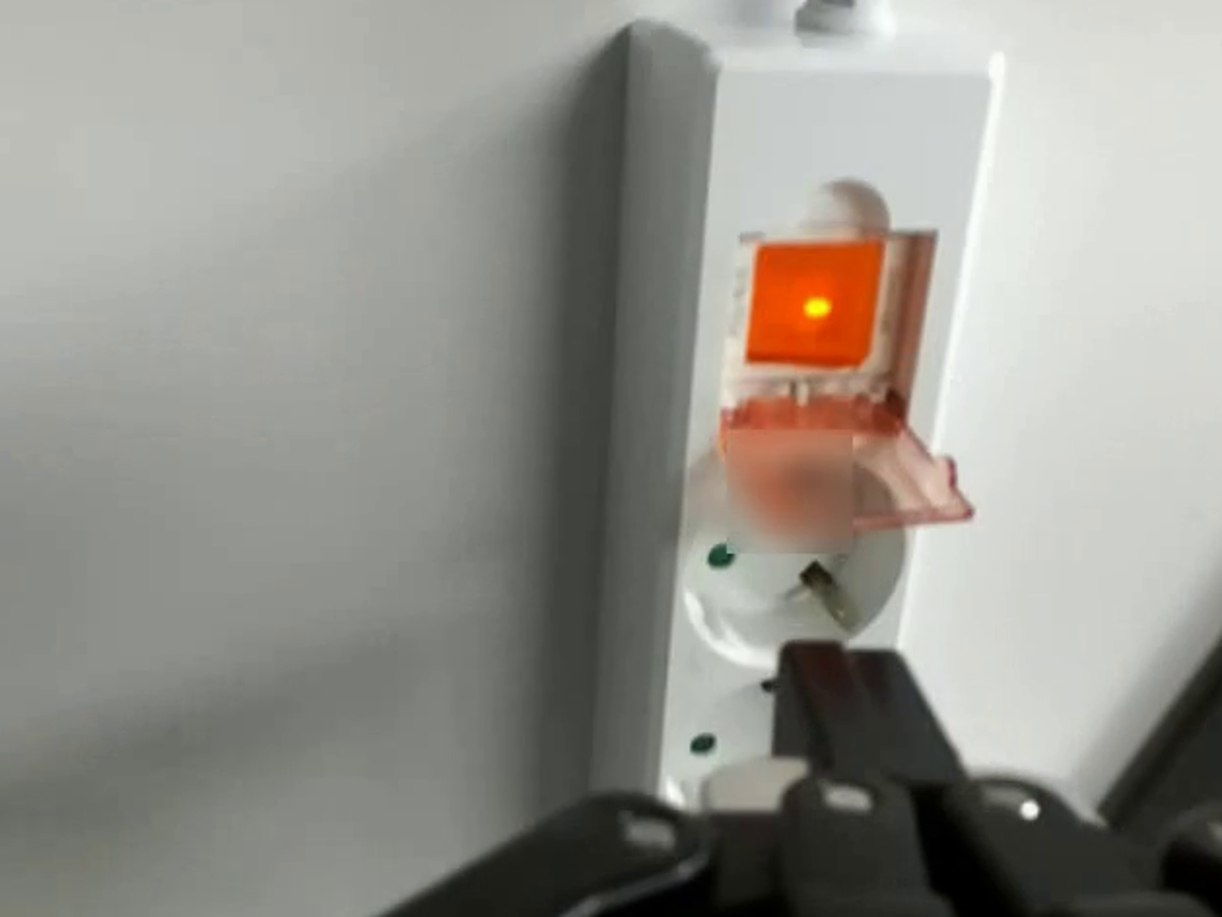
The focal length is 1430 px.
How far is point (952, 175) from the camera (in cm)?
22.6
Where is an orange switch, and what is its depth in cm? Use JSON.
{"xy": [813, 292], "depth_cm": 23.5}
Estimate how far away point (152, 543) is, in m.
0.26
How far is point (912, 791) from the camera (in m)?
0.14
